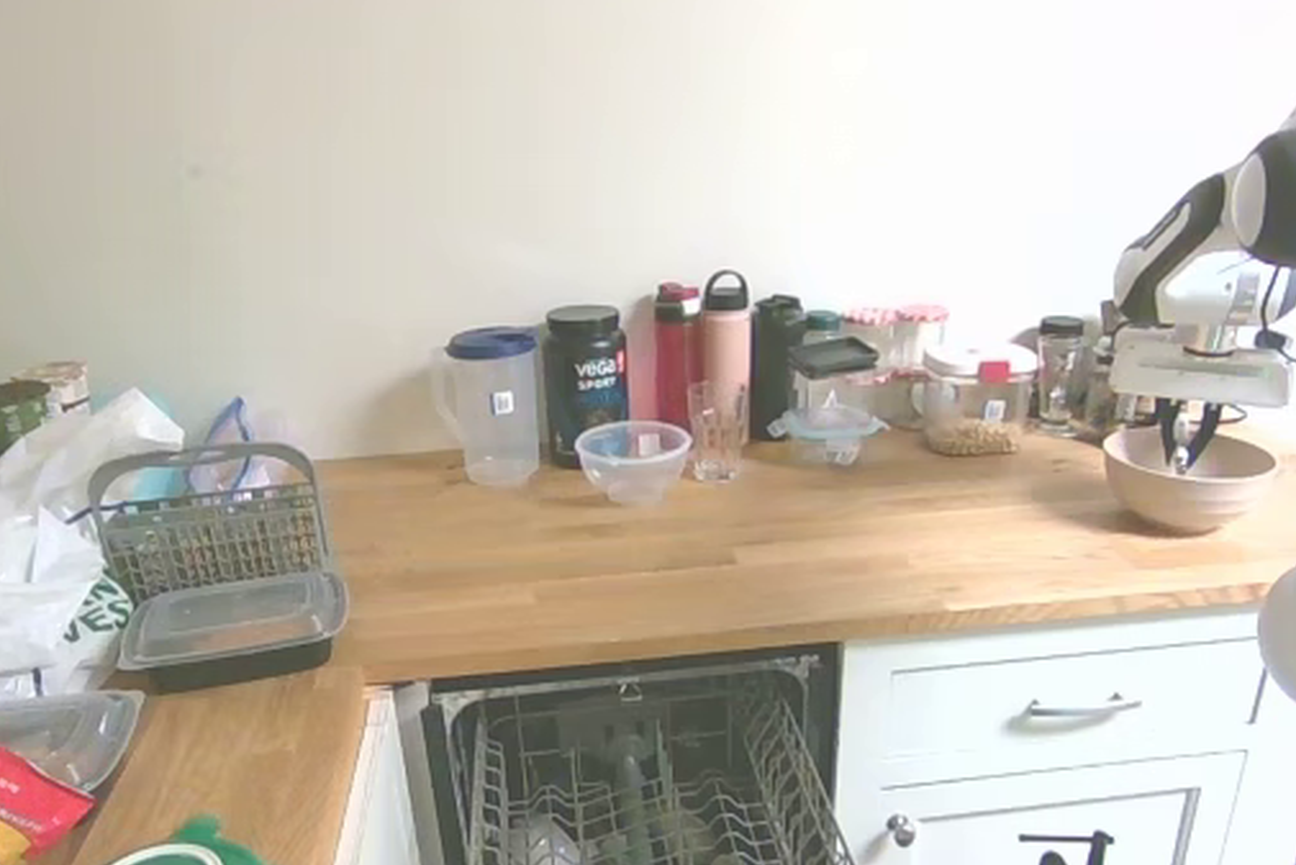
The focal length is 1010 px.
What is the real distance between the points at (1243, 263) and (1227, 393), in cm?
22.1
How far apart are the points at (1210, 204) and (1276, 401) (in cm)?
39.9
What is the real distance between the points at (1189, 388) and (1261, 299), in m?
0.197
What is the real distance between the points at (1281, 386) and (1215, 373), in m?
0.070
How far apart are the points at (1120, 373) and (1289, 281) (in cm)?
23.7
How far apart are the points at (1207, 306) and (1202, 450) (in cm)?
26.7
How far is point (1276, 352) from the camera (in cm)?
118.0
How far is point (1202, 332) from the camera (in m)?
1.189
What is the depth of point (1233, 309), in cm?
108.3
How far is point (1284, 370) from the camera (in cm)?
118.9
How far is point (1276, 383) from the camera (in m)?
1.202
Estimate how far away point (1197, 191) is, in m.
0.961
